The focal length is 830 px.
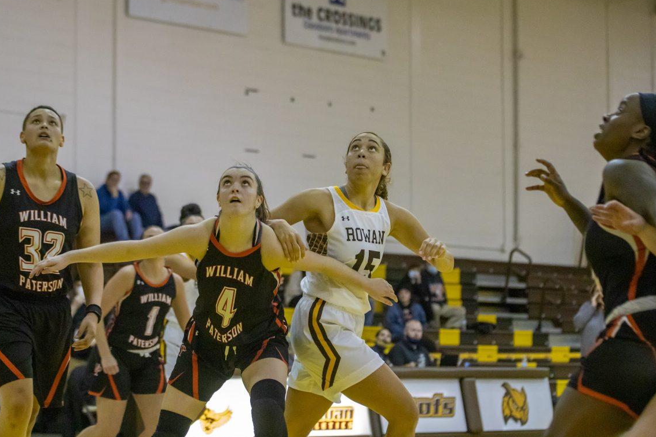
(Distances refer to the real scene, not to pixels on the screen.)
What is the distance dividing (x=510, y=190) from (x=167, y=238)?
15151 millimetres

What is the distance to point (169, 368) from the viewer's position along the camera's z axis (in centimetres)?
770

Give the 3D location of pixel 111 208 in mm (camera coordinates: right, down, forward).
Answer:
(-3542, -161, 13531)

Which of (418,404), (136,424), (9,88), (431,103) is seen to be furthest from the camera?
(431,103)

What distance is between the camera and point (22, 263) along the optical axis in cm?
468

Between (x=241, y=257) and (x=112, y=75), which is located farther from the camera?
(x=112, y=75)

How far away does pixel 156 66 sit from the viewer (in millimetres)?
14568

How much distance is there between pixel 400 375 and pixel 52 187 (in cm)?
444

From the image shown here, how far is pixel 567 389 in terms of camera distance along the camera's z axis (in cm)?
327

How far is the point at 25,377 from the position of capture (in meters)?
4.44

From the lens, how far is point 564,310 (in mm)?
17654

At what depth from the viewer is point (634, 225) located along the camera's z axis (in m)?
3.06

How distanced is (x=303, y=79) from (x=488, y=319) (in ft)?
19.6

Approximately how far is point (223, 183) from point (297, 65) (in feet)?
38.9

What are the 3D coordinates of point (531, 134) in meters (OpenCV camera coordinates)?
(4.67, -1.93, 19.02)

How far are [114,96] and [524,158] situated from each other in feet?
30.8

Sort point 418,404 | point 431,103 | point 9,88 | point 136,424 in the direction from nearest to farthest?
point 136,424 → point 418,404 → point 9,88 → point 431,103

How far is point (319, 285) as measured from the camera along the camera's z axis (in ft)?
15.9

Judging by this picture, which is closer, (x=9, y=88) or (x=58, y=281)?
(x=58, y=281)

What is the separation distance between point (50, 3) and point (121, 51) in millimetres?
1368

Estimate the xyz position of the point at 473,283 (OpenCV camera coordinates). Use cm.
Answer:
(300, 134, 1714)

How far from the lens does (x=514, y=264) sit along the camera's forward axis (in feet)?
60.6

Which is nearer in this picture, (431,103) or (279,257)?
(279,257)
